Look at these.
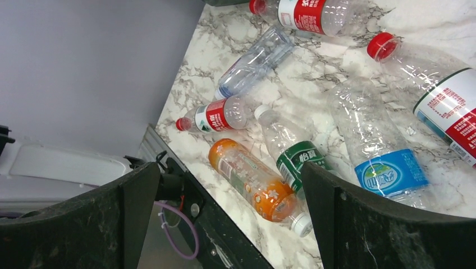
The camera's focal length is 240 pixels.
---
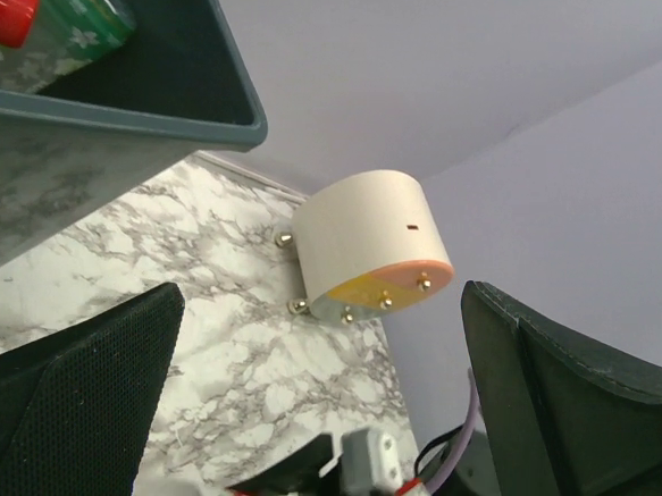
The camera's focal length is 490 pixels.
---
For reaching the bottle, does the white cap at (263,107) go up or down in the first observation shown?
down
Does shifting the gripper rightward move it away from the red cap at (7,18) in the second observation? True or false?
true
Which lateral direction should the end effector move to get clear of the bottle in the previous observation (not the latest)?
left
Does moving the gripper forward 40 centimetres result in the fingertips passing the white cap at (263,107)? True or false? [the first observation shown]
true
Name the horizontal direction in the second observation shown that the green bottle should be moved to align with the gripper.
right
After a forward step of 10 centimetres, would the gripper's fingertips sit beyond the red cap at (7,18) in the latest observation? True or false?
false
